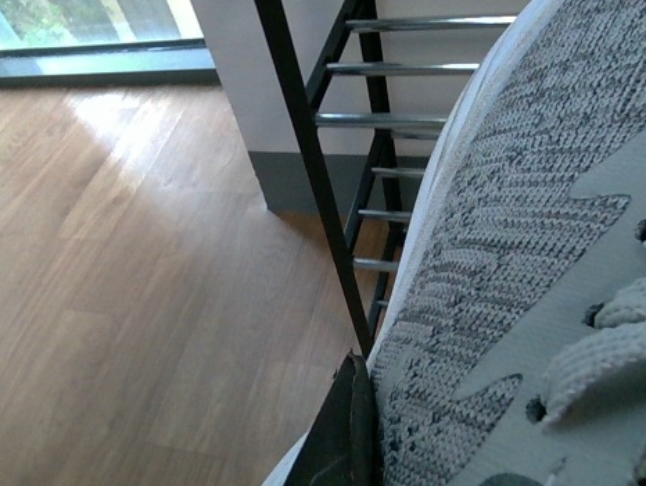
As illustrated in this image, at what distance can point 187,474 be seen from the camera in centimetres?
60.8

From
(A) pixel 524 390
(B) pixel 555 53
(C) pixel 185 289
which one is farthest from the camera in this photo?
(C) pixel 185 289

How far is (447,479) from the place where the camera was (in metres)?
0.067

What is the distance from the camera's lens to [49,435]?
26.71 inches

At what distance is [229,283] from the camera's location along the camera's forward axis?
30.72 inches

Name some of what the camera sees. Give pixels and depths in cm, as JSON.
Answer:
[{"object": "grey sneaker", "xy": [544, 220], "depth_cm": 7.9}]

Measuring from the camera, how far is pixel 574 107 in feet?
0.293

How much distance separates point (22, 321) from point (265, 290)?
1.246 ft

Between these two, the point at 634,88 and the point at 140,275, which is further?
the point at 140,275

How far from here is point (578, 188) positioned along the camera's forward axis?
0.259 feet

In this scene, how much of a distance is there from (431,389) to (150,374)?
69.0 cm

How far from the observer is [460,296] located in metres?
0.082

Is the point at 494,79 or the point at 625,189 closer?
the point at 625,189

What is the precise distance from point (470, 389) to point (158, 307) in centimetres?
75.6

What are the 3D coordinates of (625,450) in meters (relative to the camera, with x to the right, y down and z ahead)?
(0.031, 0.021, 0.056)

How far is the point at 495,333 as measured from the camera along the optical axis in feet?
0.241

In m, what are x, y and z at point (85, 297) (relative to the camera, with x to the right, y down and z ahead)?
(-0.357, 0.082, 0.825)

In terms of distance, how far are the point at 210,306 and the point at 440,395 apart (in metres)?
0.711
